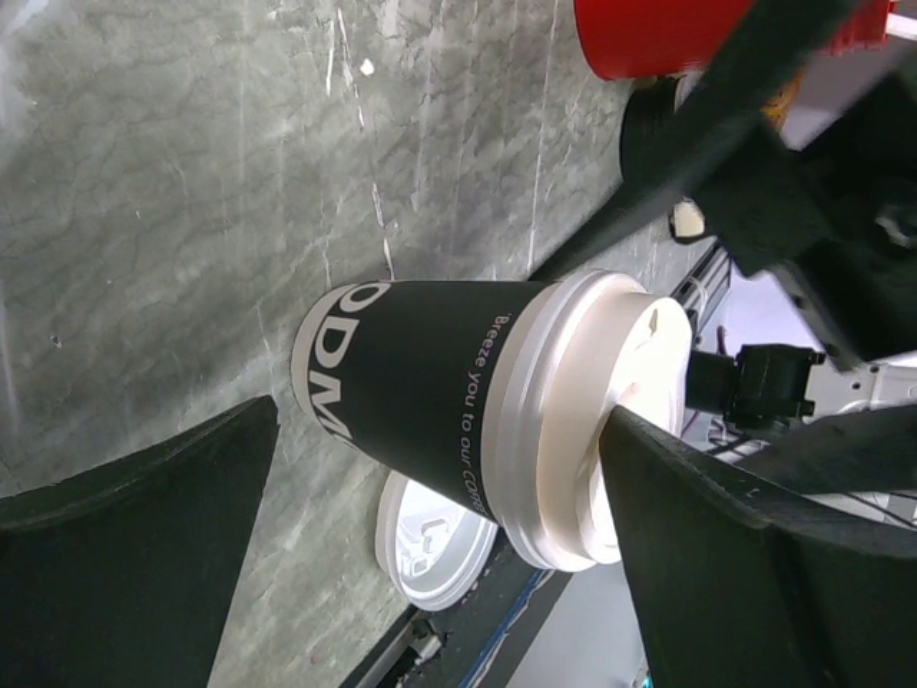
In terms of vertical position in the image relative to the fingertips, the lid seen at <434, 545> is further down.
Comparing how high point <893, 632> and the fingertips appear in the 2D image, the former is lower.
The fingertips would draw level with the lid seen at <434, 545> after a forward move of 2.5 cm.
